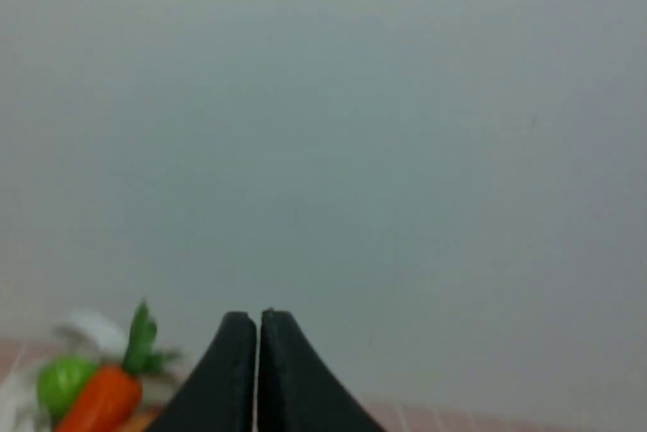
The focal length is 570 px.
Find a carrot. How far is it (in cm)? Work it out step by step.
Position in the image: (109, 397)
Edges: (101, 367), (142, 395)
Apparent span = sqrt((142 - 101)^2 + (395 - 367)^2) = 50 px
Real span ≈ 3.6 cm
Distance from the camera = focal length * real span / apparent span = 570 * 3.6 / 50 = 41.0 cm
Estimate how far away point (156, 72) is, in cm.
50.4
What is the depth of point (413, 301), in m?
0.620
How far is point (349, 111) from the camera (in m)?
0.527
